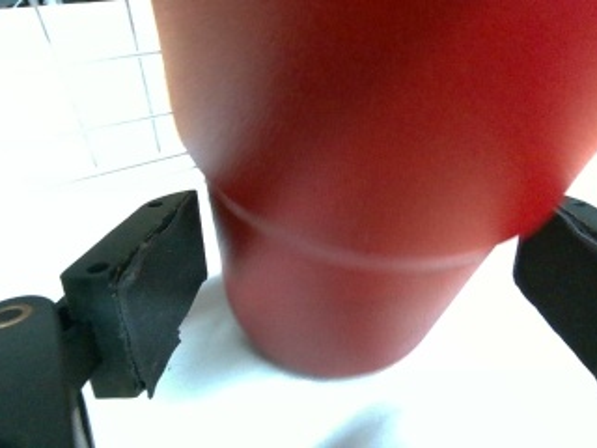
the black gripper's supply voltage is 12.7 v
### Find which of the point at column 305, row 374 and the point at column 344, row 206 lies farther from the camera.
the point at column 305, row 374

### which is deeper the point at column 10, row 45 or the red cup at pixel column 377, row 187
the point at column 10, row 45

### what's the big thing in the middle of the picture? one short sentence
it's a red cup.

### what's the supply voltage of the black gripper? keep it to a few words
12.7 v

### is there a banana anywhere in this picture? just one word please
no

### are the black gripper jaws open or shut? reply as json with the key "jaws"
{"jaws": "open"}

### Where along the depth axis is the point at column 325, row 407, counting from the camera?
approx. 11.5 cm

